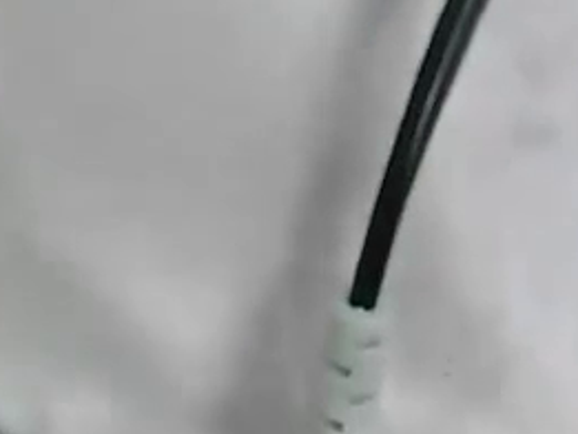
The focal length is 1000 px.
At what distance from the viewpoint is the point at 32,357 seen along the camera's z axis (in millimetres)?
138

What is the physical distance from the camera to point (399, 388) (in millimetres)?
138

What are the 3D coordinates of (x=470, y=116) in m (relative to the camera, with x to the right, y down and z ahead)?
(0.022, -0.012, 0.121)

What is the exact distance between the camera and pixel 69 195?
0.418 ft

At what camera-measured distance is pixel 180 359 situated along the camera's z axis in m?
0.138

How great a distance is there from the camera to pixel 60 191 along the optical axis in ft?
0.417

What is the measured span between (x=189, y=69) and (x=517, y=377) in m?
0.061

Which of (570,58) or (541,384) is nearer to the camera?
(570,58)

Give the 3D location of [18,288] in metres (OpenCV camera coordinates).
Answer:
(-0.036, 0.010, 0.134)

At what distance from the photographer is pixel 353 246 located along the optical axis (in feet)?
0.423

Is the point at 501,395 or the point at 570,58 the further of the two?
the point at 501,395

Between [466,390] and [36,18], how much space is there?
0.243ft

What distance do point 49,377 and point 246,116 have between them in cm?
4.8

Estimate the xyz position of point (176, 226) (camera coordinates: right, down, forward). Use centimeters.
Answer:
(-1.4, 0.1, 12.9)

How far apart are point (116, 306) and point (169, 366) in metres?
0.012

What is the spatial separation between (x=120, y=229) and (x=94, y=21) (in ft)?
0.086

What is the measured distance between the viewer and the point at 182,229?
0.423ft

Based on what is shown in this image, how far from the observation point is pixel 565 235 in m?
0.127

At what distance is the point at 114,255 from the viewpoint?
0.430ft

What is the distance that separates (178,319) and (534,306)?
1.88 inches
